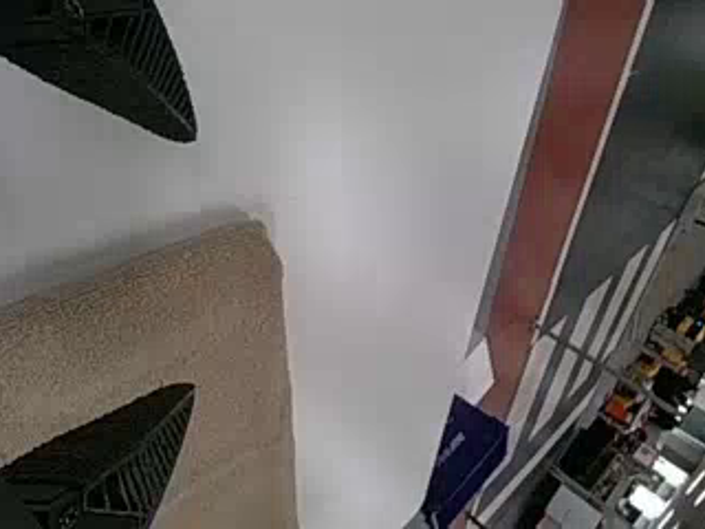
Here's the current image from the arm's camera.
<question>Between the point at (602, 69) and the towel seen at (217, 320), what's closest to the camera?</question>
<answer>The towel seen at (217, 320).</answer>
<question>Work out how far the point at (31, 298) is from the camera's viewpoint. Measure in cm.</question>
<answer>24.6 centimetres.</answer>
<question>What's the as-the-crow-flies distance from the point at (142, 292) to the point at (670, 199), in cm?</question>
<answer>575.2 centimetres.</answer>
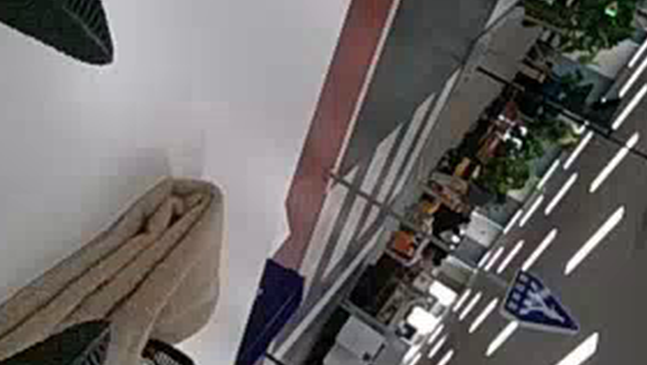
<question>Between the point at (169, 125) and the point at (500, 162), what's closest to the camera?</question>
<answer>The point at (169, 125).</answer>
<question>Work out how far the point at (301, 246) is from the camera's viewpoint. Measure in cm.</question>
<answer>445.6 centimetres.</answer>
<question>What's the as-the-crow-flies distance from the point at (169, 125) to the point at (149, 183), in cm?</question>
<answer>5.1 centimetres.</answer>
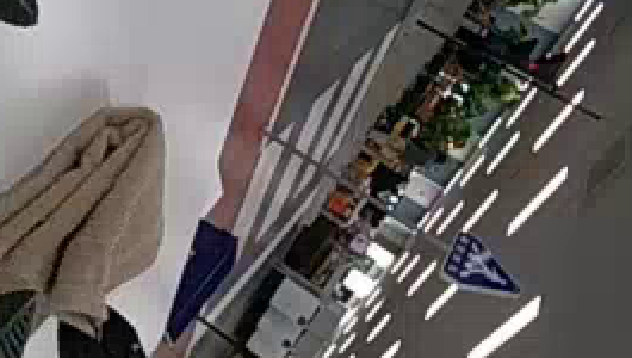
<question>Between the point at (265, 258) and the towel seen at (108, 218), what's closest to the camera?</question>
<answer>The towel seen at (108, 218).</answer>
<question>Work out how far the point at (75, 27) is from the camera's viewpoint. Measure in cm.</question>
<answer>29.2 centimetres.</answer>
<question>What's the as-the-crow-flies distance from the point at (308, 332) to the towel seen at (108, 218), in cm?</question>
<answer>885.6 centimetres.</answer>
